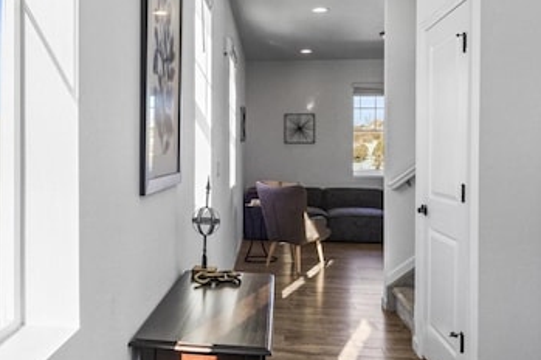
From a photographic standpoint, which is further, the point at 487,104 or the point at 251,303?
the point at 487,104

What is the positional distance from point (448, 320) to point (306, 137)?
582 centimetres

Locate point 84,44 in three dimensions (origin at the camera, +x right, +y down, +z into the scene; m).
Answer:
(-0.40, -0.29, 1.11)

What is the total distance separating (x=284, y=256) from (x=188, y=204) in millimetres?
4147

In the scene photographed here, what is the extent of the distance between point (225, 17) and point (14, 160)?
3752 mm

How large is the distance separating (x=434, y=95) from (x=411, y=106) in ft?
4.62

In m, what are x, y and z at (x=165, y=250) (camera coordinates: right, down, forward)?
(-0.39, 0.26, 1.99)

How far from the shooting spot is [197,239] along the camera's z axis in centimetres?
291

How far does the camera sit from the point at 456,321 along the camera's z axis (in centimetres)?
294

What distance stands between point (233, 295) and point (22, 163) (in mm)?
1110

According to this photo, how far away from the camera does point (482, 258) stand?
2654mm

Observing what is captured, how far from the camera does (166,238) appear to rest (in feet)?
6.64

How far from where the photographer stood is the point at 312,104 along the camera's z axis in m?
8.67

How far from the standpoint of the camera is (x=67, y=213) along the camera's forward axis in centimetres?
106

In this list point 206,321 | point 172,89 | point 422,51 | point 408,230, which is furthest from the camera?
point 408,230

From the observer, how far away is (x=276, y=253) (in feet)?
22.3

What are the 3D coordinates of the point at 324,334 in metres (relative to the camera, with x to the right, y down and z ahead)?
(0.35, 1.05, 3.84)

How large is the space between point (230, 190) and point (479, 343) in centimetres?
296

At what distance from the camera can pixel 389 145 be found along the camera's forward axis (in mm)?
4662

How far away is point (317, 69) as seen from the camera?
28.4ft

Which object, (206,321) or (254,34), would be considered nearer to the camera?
(206,321)

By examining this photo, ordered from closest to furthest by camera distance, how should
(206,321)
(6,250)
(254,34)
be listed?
(6,250), (206,321), (254,34)

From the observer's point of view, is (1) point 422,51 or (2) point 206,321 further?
(1) point 422,51
